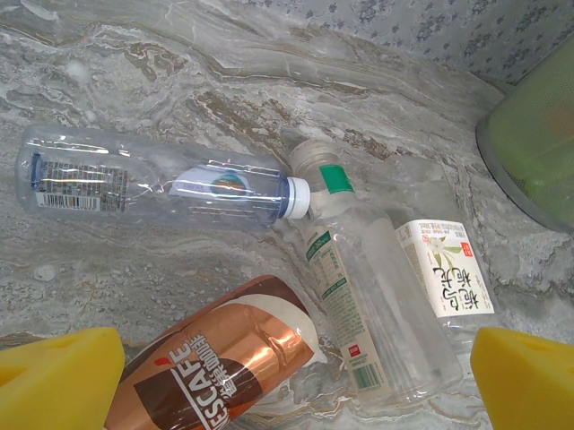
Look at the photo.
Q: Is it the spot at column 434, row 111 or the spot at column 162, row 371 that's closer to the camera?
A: The spot at column 162, row 371 is the nearer one.
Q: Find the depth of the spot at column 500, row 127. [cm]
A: Estimated at 48.0 cm.
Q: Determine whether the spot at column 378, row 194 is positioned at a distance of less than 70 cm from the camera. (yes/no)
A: yes
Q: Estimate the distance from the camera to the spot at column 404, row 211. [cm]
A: The spot at column 404, row 211 sits about 36.7 cm away.
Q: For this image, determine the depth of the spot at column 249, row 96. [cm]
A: 35.3 cm from the camera.
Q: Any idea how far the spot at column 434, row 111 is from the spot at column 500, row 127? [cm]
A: ~9.0 cm
